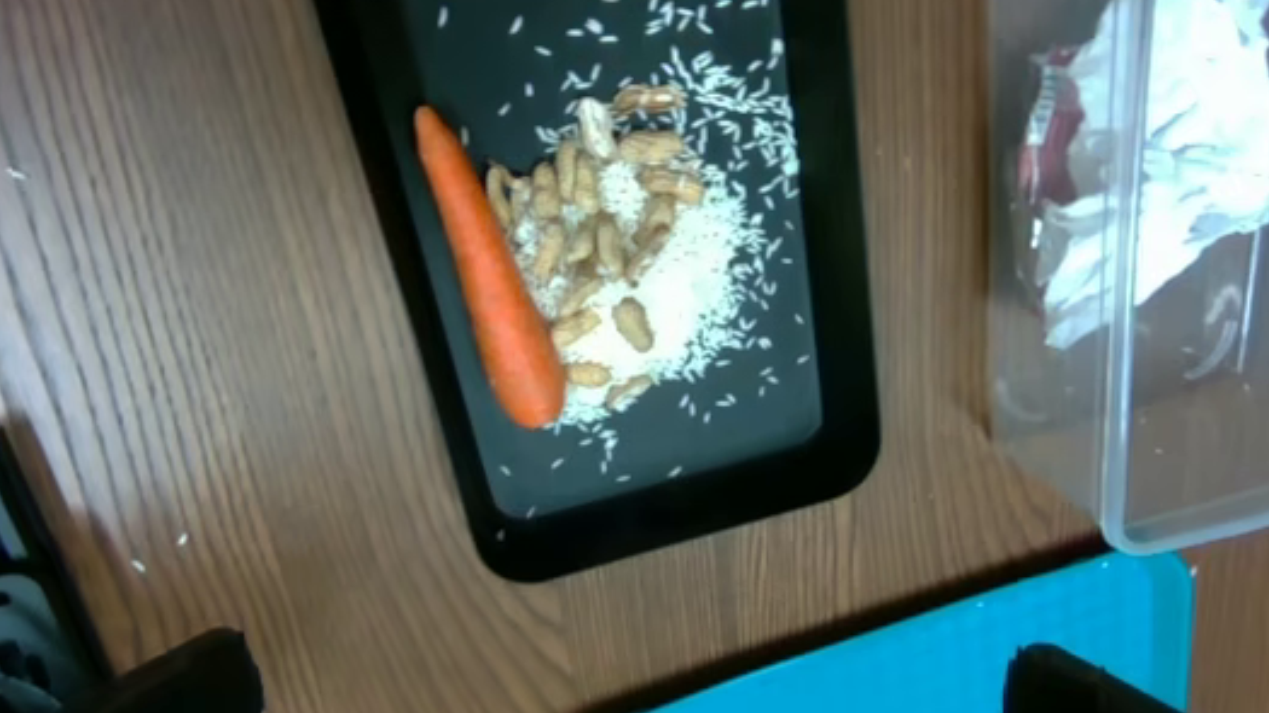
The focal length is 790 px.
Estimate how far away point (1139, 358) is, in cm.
42.4
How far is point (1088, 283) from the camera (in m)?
0.334
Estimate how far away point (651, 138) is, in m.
0.320
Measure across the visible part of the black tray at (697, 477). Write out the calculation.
Physical size ~ 20.2 cm
Opposite edges: (397, 271), (862, 234)
Size in pixels = sqrt((862 - 397)**2 + (271 - 234)**2) = 466 px
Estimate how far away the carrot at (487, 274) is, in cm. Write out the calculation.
Physical size ~ 13.5 cm
Opposite edges: (422, 106), (545, 424)
Size in pixels = sqrt((545 - 422)**2 + (424 - 106)**2) = 341 px
Depth = focal length * physical size / size in pixels = 790 * 13.5 / 341 = 31.3 cm
